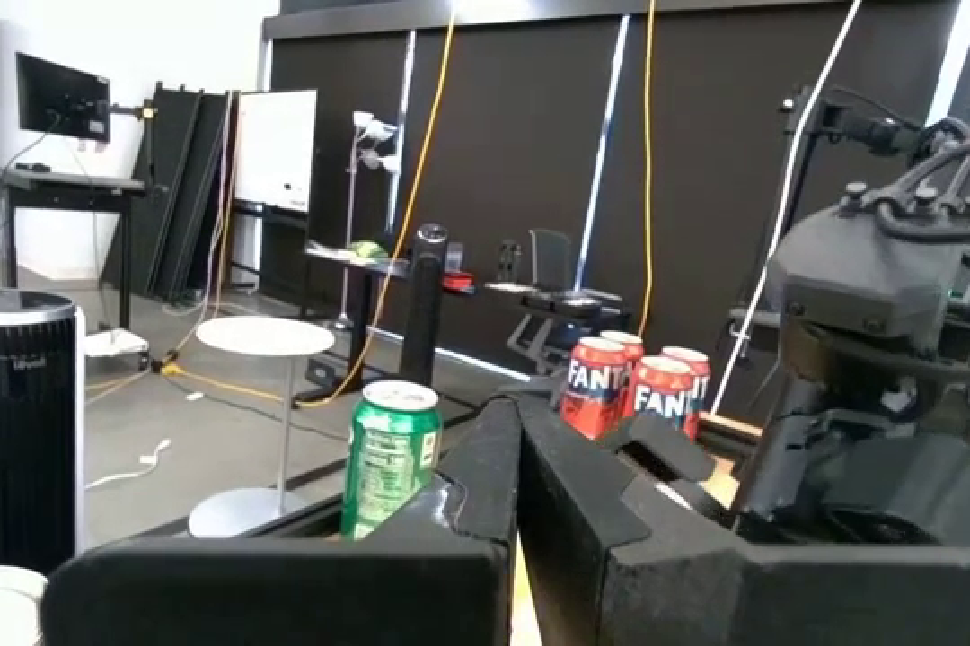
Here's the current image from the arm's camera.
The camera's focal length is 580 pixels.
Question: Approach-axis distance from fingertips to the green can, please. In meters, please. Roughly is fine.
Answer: around 0.24 m

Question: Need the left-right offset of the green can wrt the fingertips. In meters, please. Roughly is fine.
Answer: left: 0.05 m

